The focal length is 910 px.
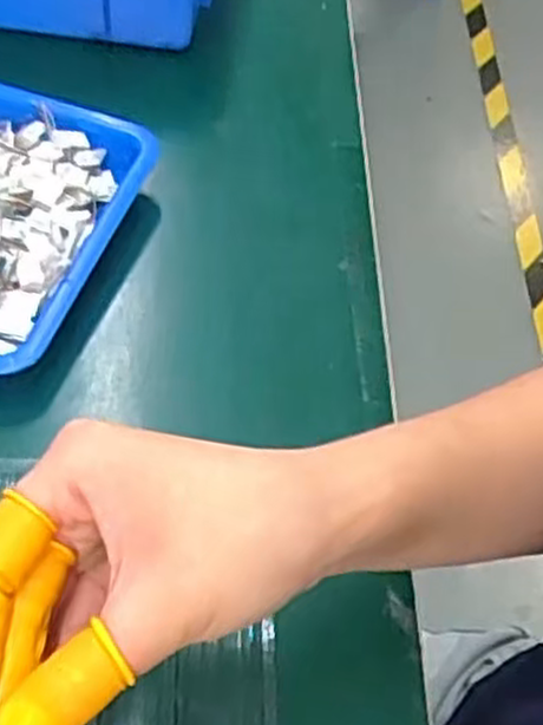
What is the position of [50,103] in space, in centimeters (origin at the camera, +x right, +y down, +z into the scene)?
(-12.1, -14.0, 48.5)

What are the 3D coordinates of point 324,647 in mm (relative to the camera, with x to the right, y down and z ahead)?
(20, 112, 361)

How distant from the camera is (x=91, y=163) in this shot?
0.482 m

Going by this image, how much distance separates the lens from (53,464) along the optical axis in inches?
9.65

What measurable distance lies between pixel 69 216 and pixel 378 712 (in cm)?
27.5

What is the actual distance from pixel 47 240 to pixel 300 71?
0.221 m

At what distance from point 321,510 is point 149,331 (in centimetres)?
21.0

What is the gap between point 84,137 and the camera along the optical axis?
48.1cm

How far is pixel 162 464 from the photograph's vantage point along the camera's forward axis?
25.1 centimetres

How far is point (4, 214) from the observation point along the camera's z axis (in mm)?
458

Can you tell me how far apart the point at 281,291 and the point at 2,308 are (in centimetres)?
13.8

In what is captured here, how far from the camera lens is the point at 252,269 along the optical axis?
47.0cm

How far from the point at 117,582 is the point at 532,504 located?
0.535ft

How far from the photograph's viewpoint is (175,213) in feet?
1.655

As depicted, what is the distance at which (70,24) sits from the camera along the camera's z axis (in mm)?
551

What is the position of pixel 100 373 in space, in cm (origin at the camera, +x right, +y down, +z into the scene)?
(-8.2, 0.5, 42.8)

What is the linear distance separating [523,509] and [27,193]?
0.946ft

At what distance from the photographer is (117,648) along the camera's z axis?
23.3 centimetres
